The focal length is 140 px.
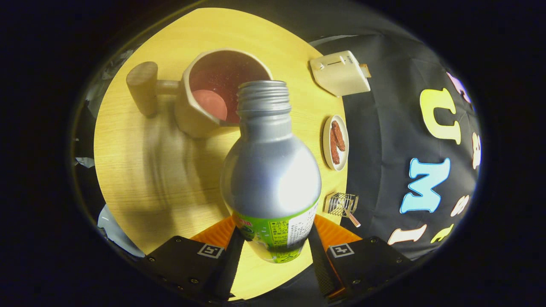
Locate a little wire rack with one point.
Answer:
(342, 204)

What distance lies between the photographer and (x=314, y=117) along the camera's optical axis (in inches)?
15.52

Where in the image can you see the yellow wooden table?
[140,170]

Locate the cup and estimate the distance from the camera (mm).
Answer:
(221, 91), 187 mm

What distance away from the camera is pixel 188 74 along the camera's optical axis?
0.243ft

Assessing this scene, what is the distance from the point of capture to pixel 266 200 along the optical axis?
0.220 feet

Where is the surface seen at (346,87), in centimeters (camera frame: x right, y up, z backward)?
(24.7, 29.3, -39.0)

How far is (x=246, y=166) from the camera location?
7.0cm

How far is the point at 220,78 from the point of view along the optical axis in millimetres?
153

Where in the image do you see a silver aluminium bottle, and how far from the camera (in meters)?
(271,170), 0.068 meters

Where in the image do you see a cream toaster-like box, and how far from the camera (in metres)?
(341,72), 0.306 metres

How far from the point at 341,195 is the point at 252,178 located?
45.4 centimetres

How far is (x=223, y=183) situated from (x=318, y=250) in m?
0.09

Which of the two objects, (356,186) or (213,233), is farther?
(356,186)

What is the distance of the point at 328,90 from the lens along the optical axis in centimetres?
43.5

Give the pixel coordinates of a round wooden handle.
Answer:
(143, 87)

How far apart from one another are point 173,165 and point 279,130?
180mm

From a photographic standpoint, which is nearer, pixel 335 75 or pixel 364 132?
pixel 335 75

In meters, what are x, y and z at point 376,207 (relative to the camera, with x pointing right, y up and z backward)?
(0.525, -0.296, -0.555)

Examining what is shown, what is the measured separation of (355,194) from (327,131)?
481 mm

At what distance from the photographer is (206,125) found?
116 mm

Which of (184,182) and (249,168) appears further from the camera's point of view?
(184,182)

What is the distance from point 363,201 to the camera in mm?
609
